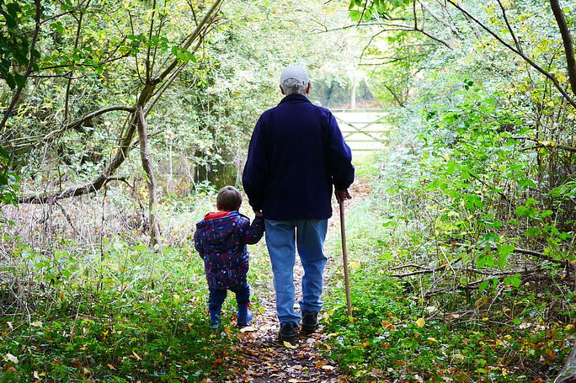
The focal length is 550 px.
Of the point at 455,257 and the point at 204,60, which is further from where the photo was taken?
the point at 204,60

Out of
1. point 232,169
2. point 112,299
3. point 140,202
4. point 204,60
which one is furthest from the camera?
point 232,169

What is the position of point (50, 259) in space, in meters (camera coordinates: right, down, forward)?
(-2.04, 0.58, 4.74)

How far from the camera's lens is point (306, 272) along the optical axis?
16.3ft

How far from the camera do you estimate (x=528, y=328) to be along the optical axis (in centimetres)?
406

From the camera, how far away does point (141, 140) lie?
638cm

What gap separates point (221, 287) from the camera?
4.78 metres

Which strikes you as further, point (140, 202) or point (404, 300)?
point (140, 202)

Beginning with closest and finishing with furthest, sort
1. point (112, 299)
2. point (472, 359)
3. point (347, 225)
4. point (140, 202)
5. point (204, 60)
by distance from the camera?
point (472, 359) < point (112, 299) < point (140, 202) < point (204, 60) < point (347, 225)

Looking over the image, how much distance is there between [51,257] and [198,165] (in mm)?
8068

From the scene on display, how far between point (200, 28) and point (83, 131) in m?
3.50

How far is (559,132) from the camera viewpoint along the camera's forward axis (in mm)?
4969

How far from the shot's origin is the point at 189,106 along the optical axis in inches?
486

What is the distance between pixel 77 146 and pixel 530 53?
546 centimetres

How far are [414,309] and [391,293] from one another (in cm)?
73

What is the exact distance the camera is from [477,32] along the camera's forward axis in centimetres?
849

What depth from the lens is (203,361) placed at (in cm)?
380

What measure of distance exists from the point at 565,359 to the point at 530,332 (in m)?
0.51

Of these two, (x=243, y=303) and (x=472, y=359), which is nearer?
(x=472, y=359)

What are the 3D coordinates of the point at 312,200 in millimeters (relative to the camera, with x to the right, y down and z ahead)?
(202, 78, 4652)

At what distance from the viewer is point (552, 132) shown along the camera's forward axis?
4953 millimetres

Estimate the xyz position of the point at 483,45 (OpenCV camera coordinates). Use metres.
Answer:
(2.17, -1.62, 6.14)

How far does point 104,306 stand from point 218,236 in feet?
3.65
